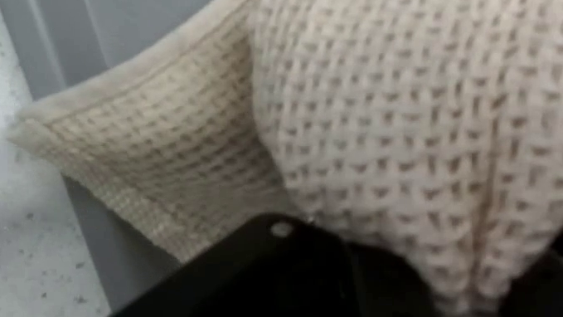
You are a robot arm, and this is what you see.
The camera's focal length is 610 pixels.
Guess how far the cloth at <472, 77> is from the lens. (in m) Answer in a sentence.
The depth is 0.105 m.
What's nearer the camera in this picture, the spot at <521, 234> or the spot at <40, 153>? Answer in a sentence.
The spot at <521, 234> is closest.
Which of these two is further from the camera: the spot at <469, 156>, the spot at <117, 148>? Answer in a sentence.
The spot at <117, 148> is farther.
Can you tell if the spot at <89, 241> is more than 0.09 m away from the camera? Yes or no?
Yes
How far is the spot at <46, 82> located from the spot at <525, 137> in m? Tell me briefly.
approx 0.134 m
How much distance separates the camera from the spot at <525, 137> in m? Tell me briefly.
Close to 0.103 m.
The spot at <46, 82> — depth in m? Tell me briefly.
Approximately 0.177 m.
